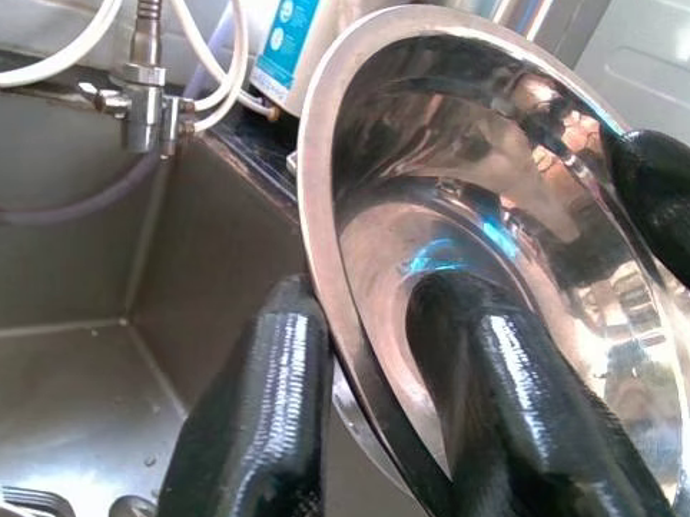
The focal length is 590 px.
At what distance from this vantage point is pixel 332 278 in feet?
0.289

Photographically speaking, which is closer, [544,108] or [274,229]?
[544,108]

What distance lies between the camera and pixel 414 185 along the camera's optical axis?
0.539ft

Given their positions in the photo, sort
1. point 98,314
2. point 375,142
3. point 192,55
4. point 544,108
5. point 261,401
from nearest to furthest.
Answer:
point 261,401 → point 375,142 → point 544,108 → point 192,55 → point 98,314

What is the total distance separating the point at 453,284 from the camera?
88 mm

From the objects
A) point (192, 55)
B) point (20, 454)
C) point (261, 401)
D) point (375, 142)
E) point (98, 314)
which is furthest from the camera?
point (98, 314)

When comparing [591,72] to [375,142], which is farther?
[591,72]

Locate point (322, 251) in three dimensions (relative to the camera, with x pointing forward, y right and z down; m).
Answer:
(0.090, -0.003, -0.001)

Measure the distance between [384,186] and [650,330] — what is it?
0.303ft

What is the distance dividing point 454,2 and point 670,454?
347 millimetres

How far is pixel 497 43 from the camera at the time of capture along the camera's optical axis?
150 mm

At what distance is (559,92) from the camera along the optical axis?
16.5 cm

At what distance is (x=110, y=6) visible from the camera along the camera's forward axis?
426 millimetres

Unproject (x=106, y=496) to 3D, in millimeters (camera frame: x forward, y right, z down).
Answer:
(392, -165, 165)

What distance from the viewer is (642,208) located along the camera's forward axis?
165 millimetres

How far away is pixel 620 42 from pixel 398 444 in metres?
0.656

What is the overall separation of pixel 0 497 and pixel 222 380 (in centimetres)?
38.5

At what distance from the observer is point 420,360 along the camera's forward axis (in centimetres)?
9.5

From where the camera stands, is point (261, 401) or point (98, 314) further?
point (98, 314)

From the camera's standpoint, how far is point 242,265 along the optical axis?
424mm

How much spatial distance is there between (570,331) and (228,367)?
5.40 inches

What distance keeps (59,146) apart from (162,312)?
162 millimetres

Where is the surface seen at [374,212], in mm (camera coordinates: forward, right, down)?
(152, 8, -12)
